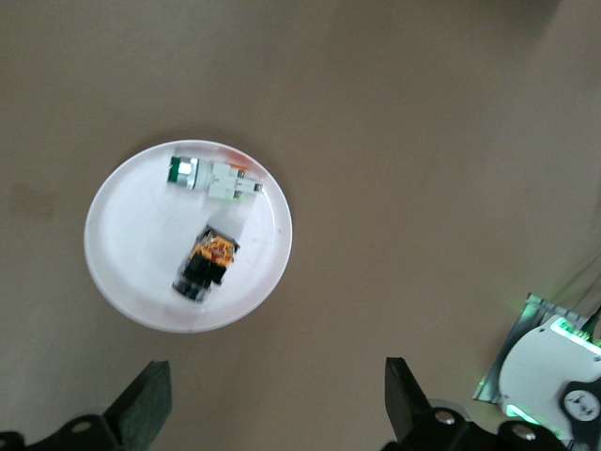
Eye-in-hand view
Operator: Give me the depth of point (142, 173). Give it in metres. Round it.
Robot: 0.32 m
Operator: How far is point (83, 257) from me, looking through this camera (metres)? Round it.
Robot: 0.32 m
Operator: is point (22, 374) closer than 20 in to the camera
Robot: Yes
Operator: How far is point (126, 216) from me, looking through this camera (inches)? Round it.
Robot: 13 in
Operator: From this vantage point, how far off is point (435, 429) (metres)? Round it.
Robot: 0.10 m
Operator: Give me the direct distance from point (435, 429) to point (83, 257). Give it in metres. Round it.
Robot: 0.33 m
